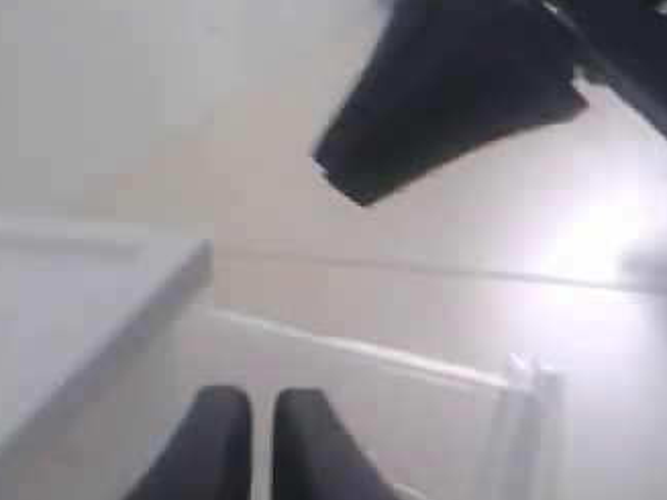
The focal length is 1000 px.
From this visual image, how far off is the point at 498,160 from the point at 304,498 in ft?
3.199

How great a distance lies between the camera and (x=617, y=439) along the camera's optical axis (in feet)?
1.966

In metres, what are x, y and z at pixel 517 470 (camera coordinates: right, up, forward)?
(0.102, -0.123, 0.574)

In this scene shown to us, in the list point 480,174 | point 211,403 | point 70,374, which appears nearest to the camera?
point 211,403

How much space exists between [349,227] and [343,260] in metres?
0.066

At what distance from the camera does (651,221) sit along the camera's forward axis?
877mm

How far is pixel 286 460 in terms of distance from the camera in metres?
0.099

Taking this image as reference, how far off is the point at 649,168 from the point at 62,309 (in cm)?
79.3

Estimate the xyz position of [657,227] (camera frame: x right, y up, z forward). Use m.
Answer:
(0.273, 0.019, 0.868)

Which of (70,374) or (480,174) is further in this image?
(480,174)

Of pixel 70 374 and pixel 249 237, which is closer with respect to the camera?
pixel 70 374

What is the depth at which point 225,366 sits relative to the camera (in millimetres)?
689

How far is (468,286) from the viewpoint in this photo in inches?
30.81

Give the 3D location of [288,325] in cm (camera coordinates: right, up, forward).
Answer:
(-3.3, -5.5, 73.6)

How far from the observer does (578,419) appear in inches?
24.31

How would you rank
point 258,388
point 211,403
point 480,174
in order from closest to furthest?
point 211,403 < point 258,388 < point 480,174

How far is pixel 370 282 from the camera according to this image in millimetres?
796

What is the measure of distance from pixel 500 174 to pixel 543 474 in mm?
478

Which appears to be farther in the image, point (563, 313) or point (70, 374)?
point (563, 313)

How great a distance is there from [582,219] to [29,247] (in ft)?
2.037

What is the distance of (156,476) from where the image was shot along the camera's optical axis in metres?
0.090

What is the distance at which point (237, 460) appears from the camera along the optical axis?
0.324 feet

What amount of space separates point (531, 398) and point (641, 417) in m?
0.064
